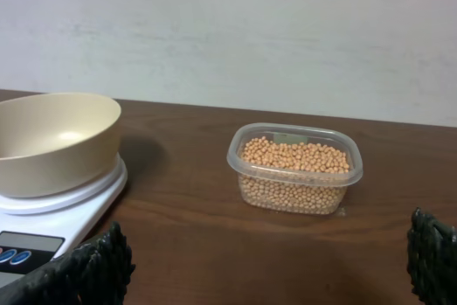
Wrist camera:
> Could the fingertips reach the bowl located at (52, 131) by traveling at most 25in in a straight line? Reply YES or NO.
YES
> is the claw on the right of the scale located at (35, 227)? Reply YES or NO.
YES
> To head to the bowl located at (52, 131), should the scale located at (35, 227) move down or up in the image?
up
